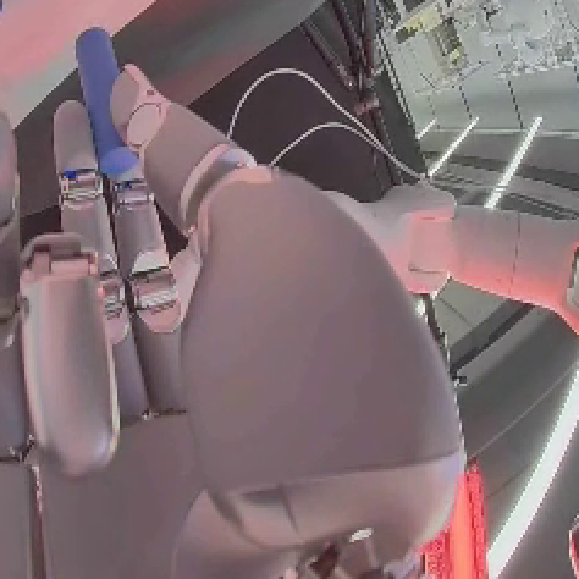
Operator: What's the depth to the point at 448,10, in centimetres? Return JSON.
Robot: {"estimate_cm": 265.2}
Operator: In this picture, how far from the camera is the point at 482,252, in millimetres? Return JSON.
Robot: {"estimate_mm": 399}
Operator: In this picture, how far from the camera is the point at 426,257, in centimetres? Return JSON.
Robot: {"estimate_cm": 42.8}
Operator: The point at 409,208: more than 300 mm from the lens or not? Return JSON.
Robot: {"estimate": true}
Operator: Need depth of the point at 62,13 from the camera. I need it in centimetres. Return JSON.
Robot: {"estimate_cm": 11.7}
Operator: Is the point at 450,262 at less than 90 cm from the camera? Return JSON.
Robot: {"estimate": true}
